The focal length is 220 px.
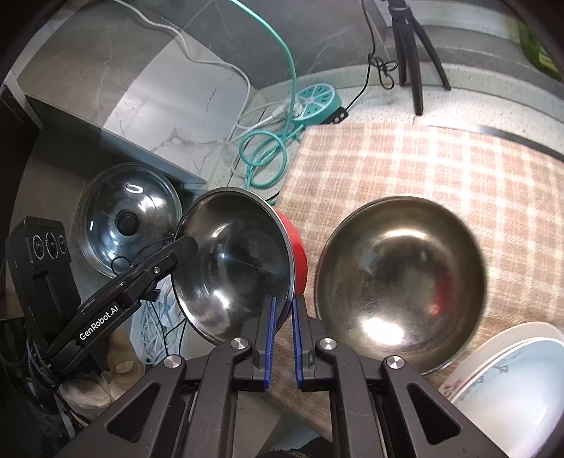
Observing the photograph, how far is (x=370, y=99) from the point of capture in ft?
1.041

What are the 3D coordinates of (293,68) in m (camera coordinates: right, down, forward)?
(0.016, -0.278, 0.261)

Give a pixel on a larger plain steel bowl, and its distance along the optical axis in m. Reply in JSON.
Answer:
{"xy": [402, 282], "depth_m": 0.166}

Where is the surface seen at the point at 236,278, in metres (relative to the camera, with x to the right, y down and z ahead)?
(-0.039, 0.028, 0.179)

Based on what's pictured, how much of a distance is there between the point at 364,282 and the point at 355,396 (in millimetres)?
140

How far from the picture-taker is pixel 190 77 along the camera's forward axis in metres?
0.341

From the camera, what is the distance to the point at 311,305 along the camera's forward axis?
254 mm

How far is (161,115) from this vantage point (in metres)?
0.331

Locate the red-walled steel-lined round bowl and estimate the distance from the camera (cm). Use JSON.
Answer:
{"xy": [240, 261], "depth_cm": 17.9}

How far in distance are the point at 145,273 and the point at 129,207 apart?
1.484ft

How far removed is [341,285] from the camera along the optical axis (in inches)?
7.17

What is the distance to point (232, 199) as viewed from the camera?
0.156 m

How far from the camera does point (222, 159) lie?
18.12 inches

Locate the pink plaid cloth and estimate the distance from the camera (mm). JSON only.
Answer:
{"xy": [405, 162], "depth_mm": 226}

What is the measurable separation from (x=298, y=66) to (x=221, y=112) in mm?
208

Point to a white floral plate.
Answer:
(511, 388)

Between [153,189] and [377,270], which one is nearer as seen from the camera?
[377,270]

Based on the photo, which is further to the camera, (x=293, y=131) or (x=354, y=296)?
(x=293, y=131)

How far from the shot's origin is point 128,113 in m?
0.278

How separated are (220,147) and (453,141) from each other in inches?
18.11

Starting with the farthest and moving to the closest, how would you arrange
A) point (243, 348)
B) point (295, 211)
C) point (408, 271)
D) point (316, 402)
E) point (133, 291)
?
point (295, 211), point (316, 402), point (408, 271), point (133, 291), point (243, 348)
